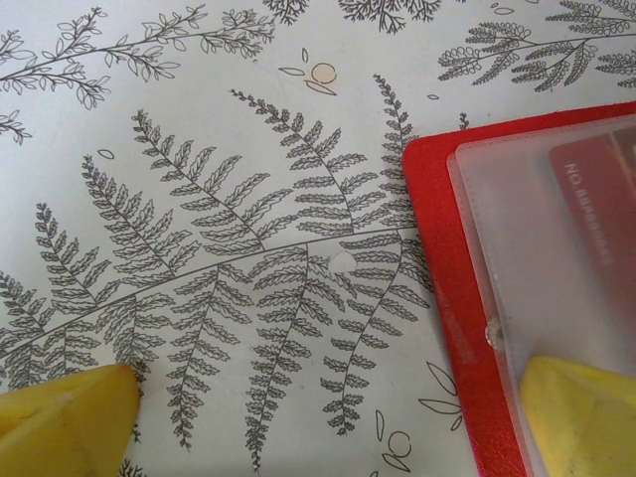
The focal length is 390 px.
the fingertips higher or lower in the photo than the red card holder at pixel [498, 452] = higher
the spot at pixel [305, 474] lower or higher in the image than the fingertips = lower
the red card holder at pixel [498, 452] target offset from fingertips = right by 0.041 meters, down by 0.015 meters, back by 0.008 meters
